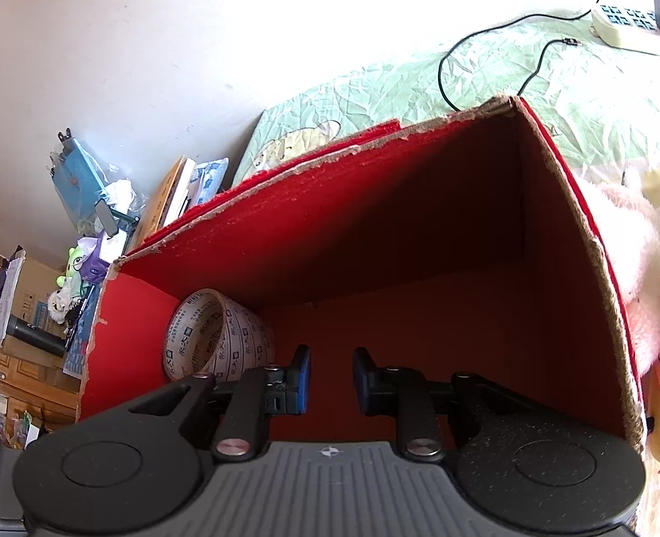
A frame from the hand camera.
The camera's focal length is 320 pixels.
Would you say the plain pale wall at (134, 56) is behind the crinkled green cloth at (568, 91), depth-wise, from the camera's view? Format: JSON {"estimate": true}
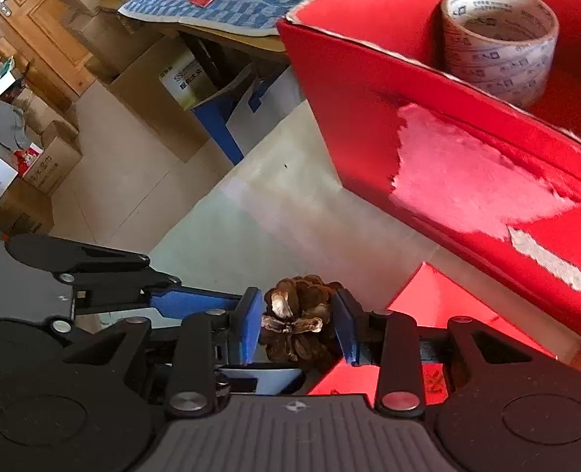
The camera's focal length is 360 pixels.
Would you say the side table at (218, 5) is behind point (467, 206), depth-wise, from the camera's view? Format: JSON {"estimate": true}
